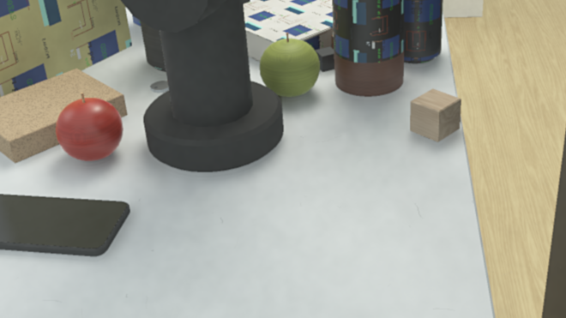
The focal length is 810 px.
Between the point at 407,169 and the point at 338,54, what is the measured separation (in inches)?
7.12

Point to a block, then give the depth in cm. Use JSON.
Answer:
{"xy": [435, 115], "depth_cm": 76.0}

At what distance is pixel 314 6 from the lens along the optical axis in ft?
3.285

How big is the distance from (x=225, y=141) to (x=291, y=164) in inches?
2.62

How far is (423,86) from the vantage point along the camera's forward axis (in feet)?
2.873

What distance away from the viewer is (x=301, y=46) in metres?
0.847

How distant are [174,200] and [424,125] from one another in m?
0.250

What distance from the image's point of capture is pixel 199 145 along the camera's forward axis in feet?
2.418

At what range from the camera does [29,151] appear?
31.44 inches

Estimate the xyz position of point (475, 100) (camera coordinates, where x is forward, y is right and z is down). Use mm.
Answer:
(2769, 664, -201)

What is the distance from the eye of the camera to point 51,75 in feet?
3.065

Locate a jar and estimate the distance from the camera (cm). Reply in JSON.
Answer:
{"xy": [423, 13], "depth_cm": 88.5}

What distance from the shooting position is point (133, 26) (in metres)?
1.081

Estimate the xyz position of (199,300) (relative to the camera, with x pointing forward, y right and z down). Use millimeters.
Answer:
(605, -63, 106)

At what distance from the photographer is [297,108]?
85.2cm

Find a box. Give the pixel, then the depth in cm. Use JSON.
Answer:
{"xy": [36, 113], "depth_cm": 82.5}

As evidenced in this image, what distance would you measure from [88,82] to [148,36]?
96 millimetres
